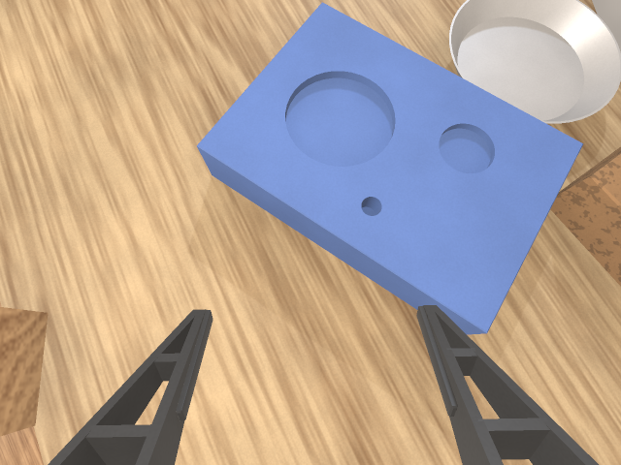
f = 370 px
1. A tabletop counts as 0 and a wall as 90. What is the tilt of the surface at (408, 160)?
0 deg
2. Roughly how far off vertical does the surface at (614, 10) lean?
0 deg
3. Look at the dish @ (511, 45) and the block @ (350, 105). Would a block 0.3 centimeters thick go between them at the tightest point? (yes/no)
yes
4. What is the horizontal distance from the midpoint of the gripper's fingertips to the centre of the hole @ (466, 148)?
9.7 centimeters
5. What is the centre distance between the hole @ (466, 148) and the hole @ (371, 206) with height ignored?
5.0 centimeters
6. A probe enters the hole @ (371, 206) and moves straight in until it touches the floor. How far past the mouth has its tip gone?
1.2 centimeters
